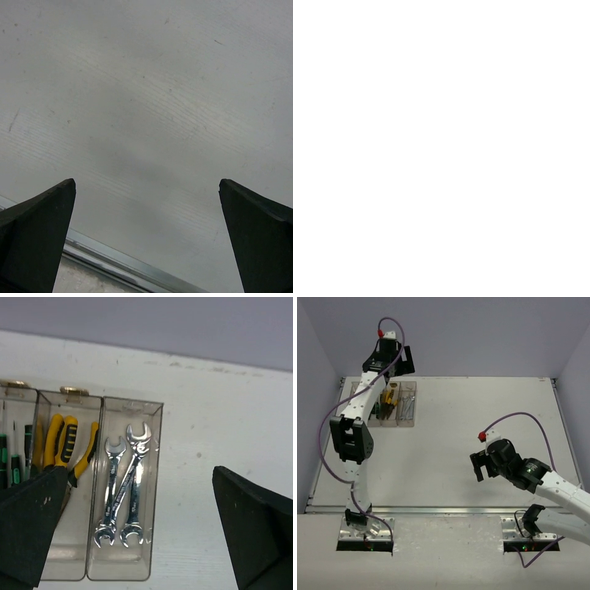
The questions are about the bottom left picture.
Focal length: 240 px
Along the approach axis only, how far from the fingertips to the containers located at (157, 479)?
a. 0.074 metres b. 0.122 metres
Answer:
b. 0.122 metres
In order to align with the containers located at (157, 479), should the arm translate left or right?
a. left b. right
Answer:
b. right
